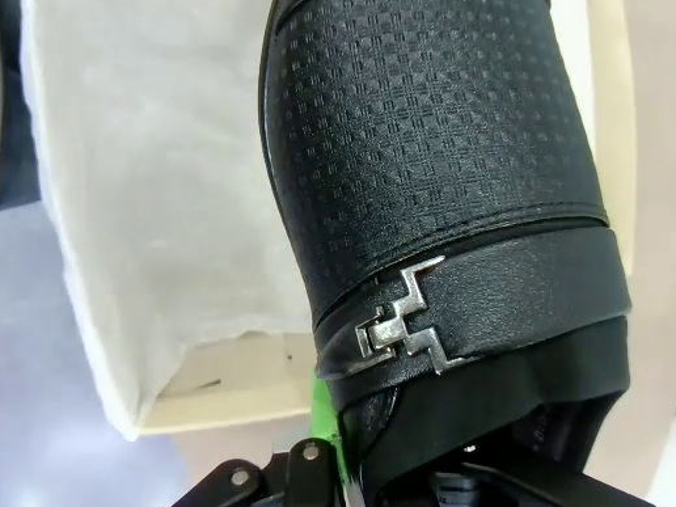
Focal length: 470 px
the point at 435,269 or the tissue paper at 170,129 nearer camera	the point at 435,269
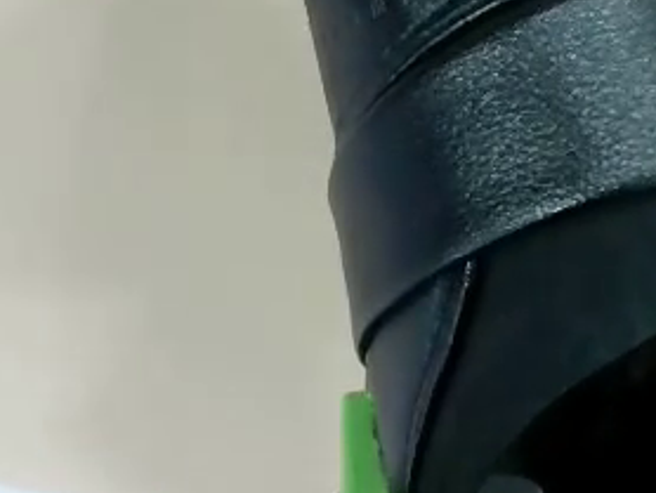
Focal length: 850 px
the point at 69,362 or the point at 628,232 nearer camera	the point at 628,232
